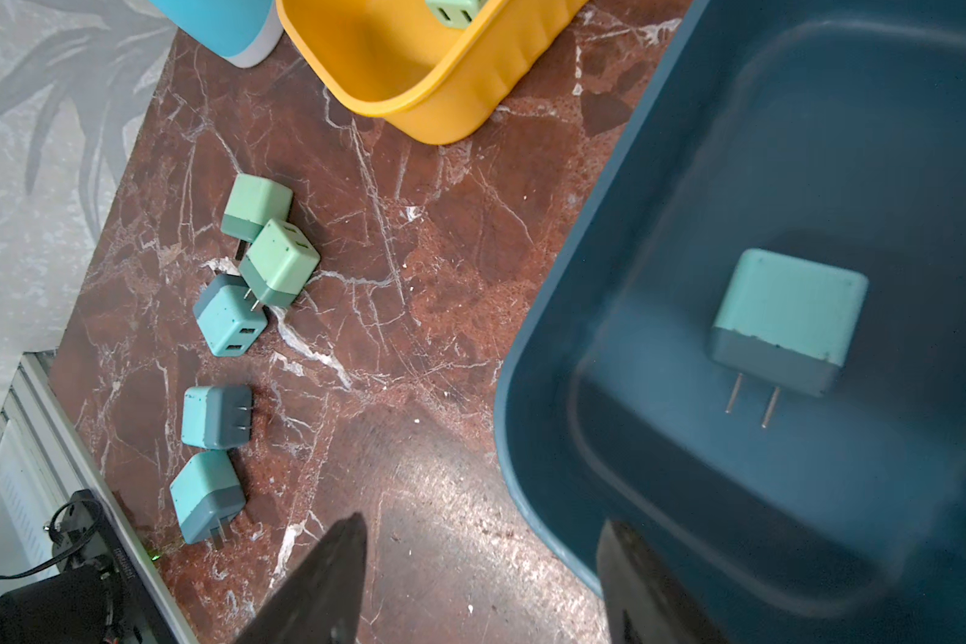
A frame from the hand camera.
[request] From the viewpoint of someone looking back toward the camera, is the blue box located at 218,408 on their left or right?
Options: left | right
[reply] right
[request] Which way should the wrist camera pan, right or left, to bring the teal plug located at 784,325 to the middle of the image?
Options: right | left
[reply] right
